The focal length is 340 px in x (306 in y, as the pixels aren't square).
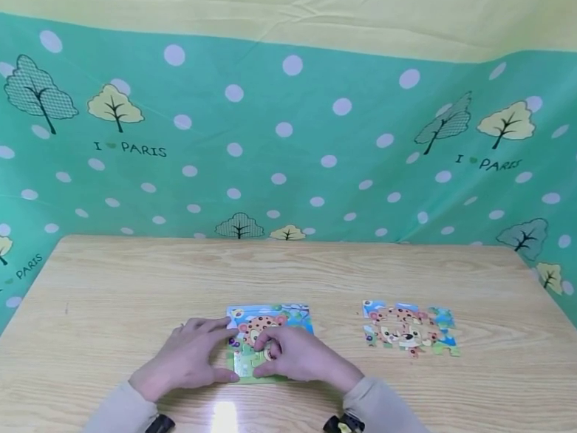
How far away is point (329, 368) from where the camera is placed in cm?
44.6

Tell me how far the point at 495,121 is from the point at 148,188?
0.599 metres

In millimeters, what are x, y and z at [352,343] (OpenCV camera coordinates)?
(106, 237, 586)

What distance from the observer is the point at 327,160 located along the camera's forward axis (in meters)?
0.587

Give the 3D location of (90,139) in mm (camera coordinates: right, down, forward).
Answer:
(-315, -136, 522)

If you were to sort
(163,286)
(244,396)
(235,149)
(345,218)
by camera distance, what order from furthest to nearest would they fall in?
(345,218), (163,286), (235,149), (244,396)

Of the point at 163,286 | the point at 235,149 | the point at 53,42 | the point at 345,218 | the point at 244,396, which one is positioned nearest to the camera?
the point at 53,42

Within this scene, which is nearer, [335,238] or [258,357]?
[258,357]

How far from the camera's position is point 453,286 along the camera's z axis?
70.4 cm

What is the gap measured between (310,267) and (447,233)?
309 mm

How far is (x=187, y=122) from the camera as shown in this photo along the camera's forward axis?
0.517 m

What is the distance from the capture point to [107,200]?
627mm

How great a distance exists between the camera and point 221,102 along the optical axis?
505mm

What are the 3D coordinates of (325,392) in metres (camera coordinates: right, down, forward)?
(0.055, 0.293, 0.514)

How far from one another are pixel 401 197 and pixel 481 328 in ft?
0.964

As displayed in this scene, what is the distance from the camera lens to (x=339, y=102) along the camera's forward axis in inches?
20.32

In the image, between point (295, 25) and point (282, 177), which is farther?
point (282, 177)

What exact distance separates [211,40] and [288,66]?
0.107 metres

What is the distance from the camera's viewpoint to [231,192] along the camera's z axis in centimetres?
63.5

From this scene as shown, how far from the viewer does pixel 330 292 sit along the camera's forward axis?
0.664 meters

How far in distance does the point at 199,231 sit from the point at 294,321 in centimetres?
28.6

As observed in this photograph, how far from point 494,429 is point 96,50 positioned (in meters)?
0.782

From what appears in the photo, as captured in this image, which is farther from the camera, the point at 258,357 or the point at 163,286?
the point at 163,286
